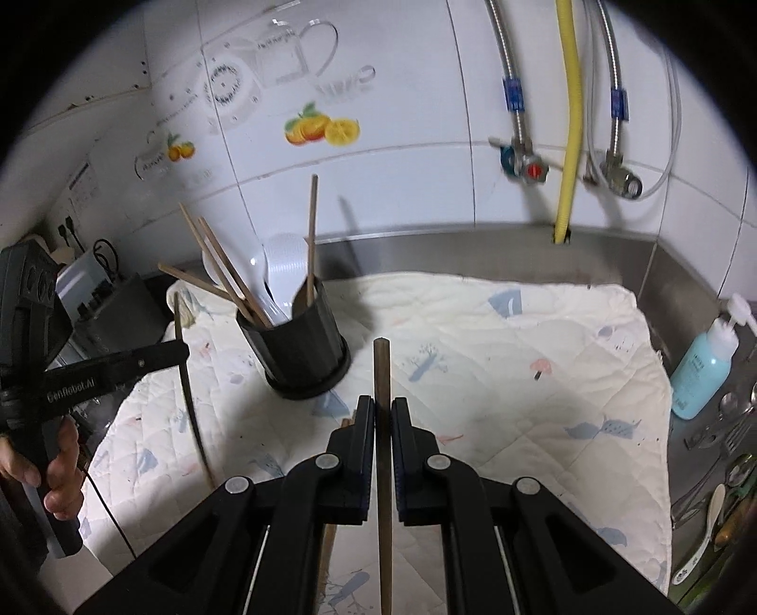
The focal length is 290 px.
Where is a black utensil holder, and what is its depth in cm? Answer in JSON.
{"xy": [303, 355], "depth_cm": 29.6}
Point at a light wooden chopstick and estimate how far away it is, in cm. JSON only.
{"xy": [198, 238], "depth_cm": 25.5}
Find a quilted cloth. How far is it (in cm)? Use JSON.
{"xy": [548, 383], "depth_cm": 28.1}
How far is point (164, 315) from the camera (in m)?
0.483
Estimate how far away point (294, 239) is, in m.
0.321
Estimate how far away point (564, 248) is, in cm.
33.1
